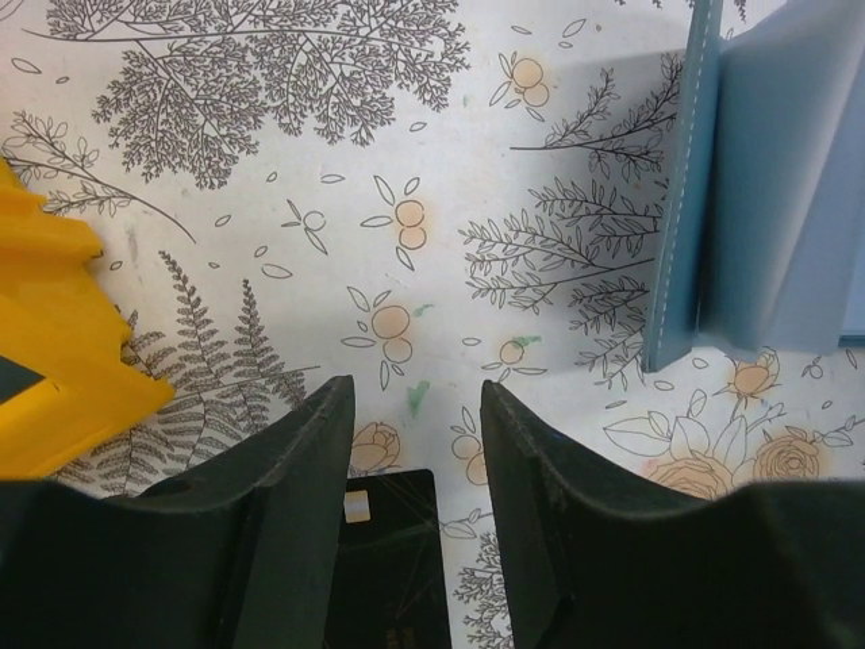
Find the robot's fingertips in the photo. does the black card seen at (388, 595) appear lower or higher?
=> lower
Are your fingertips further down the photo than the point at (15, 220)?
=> yes
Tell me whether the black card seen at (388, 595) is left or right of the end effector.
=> left
